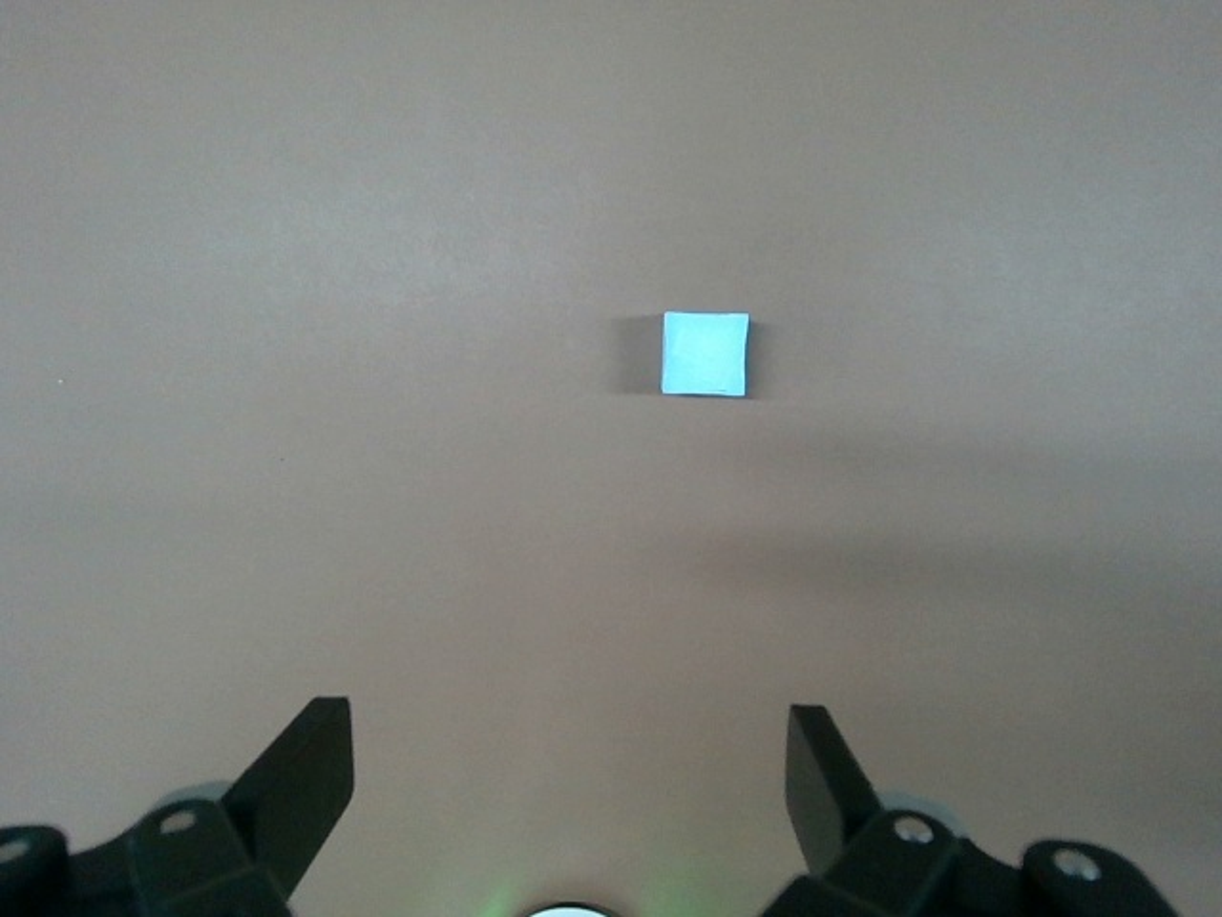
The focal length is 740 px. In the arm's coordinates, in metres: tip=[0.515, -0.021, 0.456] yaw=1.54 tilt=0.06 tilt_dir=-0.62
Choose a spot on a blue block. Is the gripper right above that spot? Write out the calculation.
Blue block: pixel (701, 344)
Spot straight below the gripper: (623, 465)
Offset right in the picture ≈ 0.062 m
Offset up in the picture ≈ 0.097 m
Picture right, in the arm's axes = (cos(yaw), sin(yaw)) = (cos(1.54), sin(1.54)) = (0.031, 1.000)
Picture up, in the arm's axes = (-sin(yaw), cos(yaw)) = (-1.000, 0.031)
Move = offset right × picture right + offset up × picture up = 0.062 × (0.031, 1.000) + 0.097 × (-1.000, 0.031) = (-0.095, 0.065) m
Target = tip + move = (0.515, -0.021) + (-0.095, 0.065) = (0.420, 0.044) m
Distance to move = √((-0.095)² + 0.065²) = 0.115 m
Lined up (within 0.02 m)? 0.115 ≥ 0.02, so no
